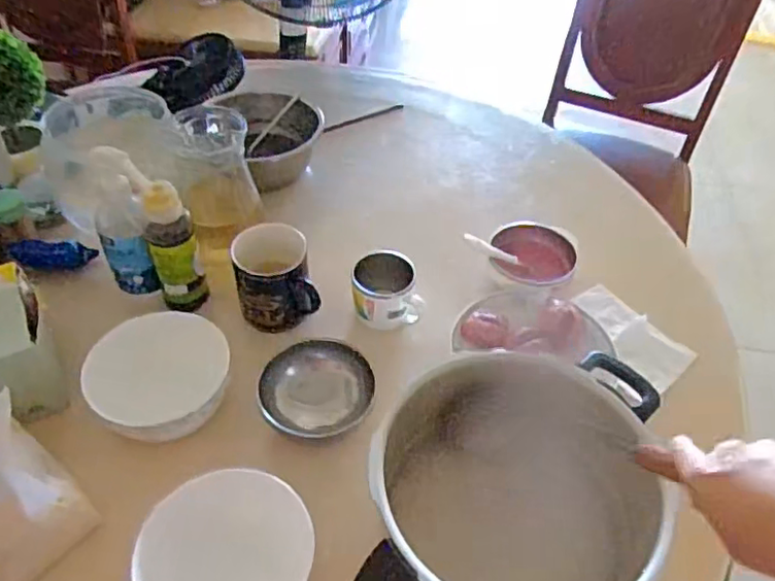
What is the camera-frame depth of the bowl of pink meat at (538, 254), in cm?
86.4
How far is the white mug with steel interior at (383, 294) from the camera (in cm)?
80.6
